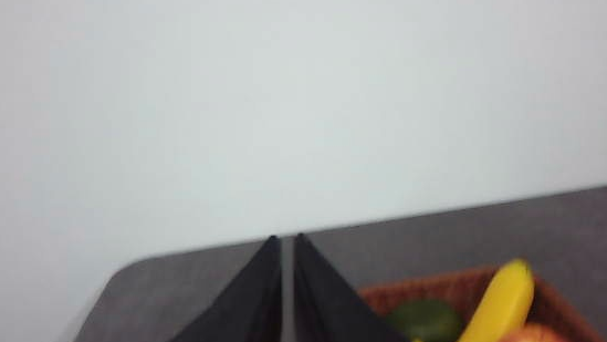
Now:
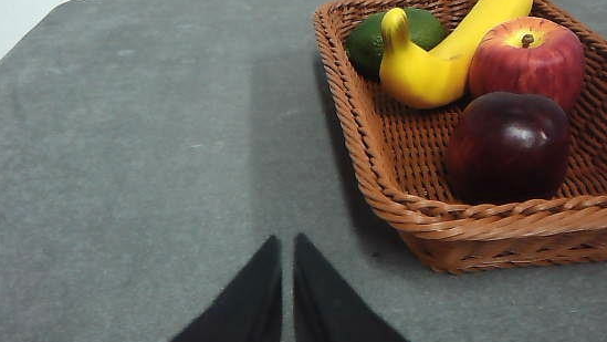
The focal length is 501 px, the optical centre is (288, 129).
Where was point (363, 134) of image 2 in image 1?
out of view
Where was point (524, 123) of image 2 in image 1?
out of view
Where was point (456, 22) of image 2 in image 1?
[470, 301]
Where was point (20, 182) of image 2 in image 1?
out of view
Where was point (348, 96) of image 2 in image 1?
out of view
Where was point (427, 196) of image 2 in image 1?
out of view
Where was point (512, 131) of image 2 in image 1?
out of view
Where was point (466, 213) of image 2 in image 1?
out of view
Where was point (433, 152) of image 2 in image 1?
out of view
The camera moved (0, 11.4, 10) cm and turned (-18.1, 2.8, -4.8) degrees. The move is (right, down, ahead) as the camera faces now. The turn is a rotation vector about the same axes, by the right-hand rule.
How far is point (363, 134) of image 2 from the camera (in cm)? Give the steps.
Same point in image 1: out of view, so can't triangulate
Depth ≈ 26.6 cm
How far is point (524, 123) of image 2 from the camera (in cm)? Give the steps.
Same point in image 1: out of view, so can't triangulate
Depth ≈ 25.4 cm
